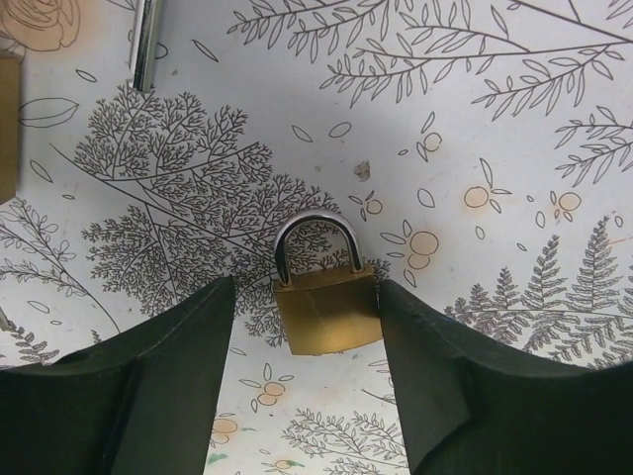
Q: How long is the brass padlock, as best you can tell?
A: 5.5 cm
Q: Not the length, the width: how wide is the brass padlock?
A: 3.7 cm
